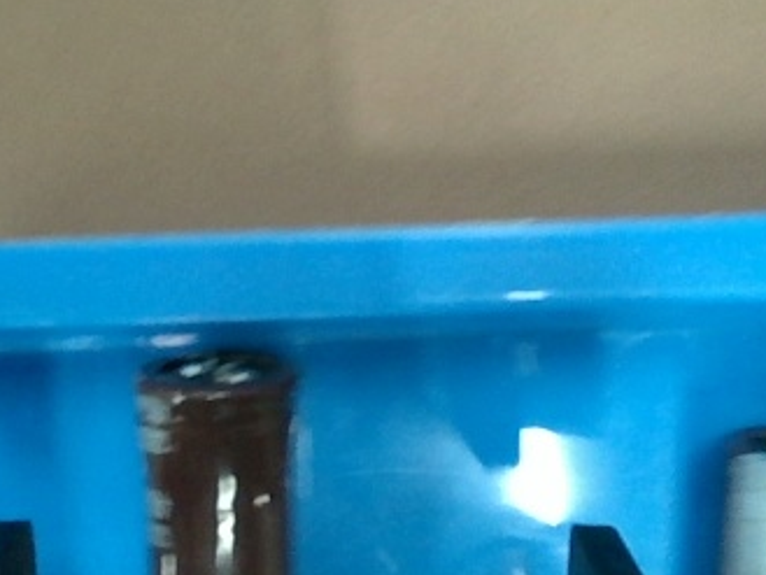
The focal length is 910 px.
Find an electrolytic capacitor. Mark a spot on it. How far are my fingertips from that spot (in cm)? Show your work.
Where the fingertips would meet: pixel (302, 574), depth ≈ 16.4 cm
Electrolytic capacitor: pixel (217, 531), depth ≈ 14.5 cm
Ahead = object depth - fingertip depth = 14.5 - 16.4 = -1.9 cm
Right of the fingertips ≈ -1.2 cm
Down from the fingertips ≈ -1.4 cm
Distance = sqrt(ahead^2 + right^2 + down^2) = sqrt((-1.9)^2 + (-1.2)^2 + (-1.4)^2) = 2.6 cm
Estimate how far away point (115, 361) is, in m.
0.177
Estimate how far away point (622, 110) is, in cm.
17.3
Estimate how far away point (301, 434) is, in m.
0.179
